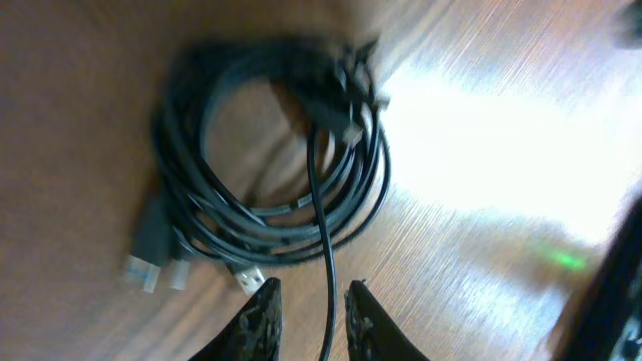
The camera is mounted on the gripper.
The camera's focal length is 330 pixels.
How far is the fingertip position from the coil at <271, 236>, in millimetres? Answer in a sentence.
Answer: From the end effector fingertips to the coil at <271, 236> it is 64 millimeters.
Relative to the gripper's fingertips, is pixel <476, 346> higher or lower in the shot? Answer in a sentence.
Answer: In the shot, pixel <476, 346> appears lower than the gripper's fingertips.
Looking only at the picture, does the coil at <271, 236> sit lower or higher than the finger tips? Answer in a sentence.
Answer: In the picture, the coil at <271, 236> appears higher than the finger tips.
